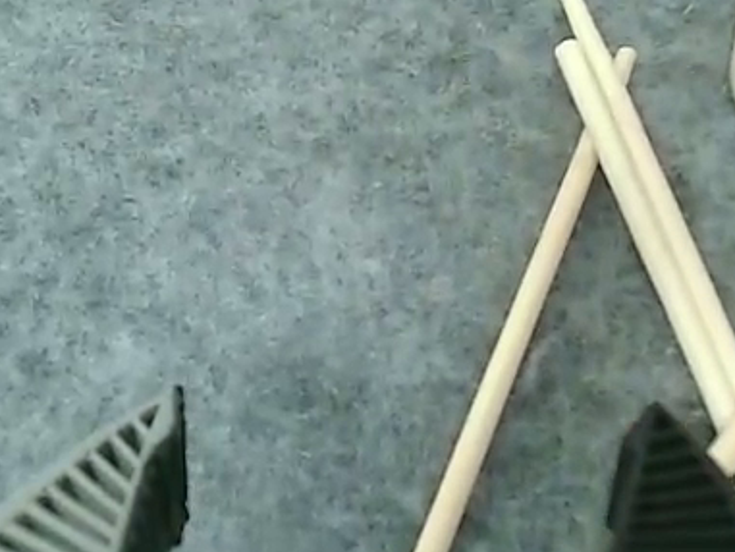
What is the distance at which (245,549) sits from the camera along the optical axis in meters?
0.17

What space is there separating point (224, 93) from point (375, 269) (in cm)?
5.5

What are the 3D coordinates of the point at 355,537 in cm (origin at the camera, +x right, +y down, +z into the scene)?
(-0.2, 5.2, 17.5)

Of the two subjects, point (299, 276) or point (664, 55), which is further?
point (664, 55)

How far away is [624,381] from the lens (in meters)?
0.19

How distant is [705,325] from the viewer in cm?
19.3

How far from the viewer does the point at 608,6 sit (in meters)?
0.22

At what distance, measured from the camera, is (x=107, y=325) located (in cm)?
18.2

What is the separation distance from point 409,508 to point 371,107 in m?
0.09

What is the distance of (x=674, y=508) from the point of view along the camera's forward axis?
106 mm

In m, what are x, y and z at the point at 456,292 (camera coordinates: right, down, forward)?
(0.019, 0.004, 0.192)

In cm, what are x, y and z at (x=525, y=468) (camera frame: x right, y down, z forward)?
(3.2, 3.9, 18.2)

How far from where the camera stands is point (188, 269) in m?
0.19

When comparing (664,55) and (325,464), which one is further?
(664,55)

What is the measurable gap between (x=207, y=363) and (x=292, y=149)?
0.175ft

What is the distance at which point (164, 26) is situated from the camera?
0.21 meters

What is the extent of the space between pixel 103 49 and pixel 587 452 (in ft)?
0.46

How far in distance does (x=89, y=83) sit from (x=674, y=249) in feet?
0.45

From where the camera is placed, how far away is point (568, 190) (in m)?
0.20

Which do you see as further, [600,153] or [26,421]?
[600,153]

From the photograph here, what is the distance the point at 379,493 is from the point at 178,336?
5.3 centimetres
